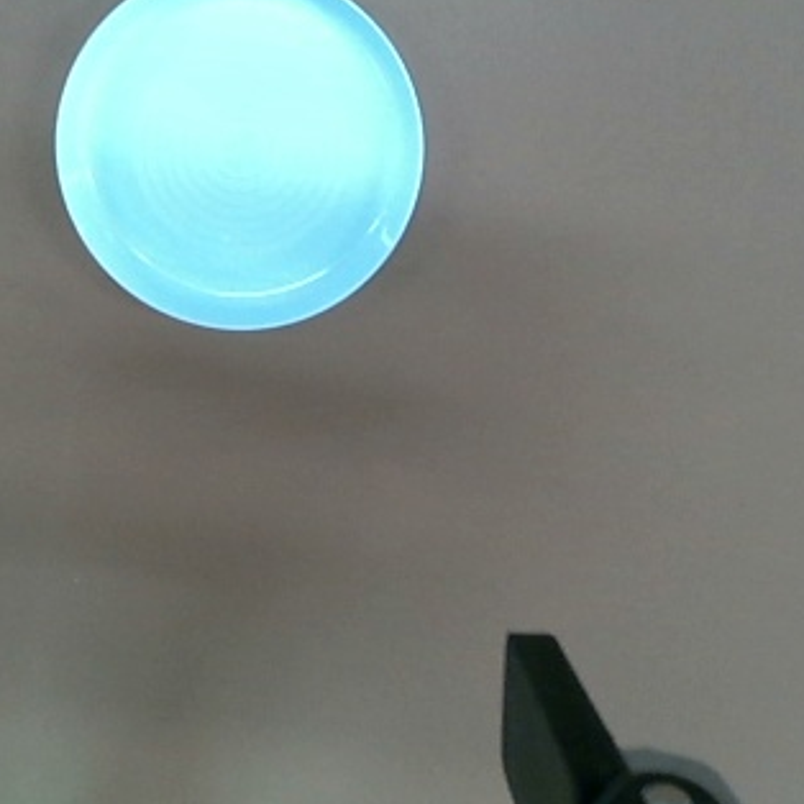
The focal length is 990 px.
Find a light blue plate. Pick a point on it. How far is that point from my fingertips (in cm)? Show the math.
Where the fingertips would meet: at (223, 656), depth ~ 16.4 cm
Light blue plate: at (239, 131), depth ~ 51.0 cm
Forward = object depth - fingertip depth = 51.0 - 16.4 = 34.6 cm
Right of the fingertips ~ -1.4 cm
Down from the fingertips ~ -14.4 cm
Total distance = sqrt(forward**2 + right**2 + down**2) = sqrt(34.6**2 + (-1.4)**2 + (-14.4)**2) = 37.5 cm
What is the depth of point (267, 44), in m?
0.498
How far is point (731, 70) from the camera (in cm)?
50.3
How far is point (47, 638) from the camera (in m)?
0.594
